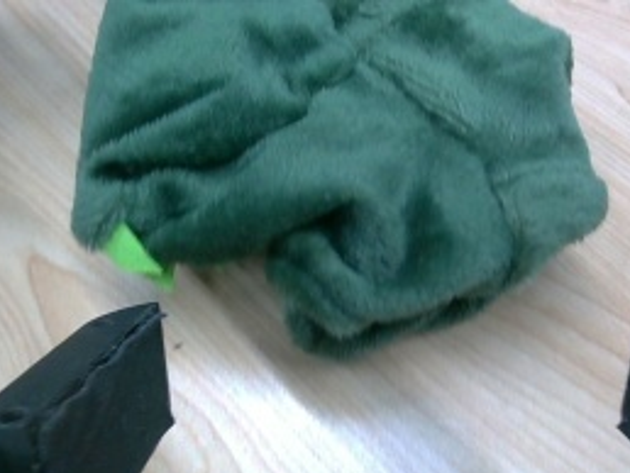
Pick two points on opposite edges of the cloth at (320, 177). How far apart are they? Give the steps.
Real size ≈ 14.4 cm
Endpoints: (79, 177), (597, 177)
Apparent size = 597 - 79 = 518 px
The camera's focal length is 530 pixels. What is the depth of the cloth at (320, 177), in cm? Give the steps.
Distance = focal length · real size / apparent size = 530 · 14.4 / 518 = 14.7 cm
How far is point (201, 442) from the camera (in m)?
0.151
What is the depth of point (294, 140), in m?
0.136
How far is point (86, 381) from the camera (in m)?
0.068
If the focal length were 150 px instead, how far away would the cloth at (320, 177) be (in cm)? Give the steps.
Distance = focal length · real size / apparent size = 150 · 14.4 / 518 = 4.2 cm
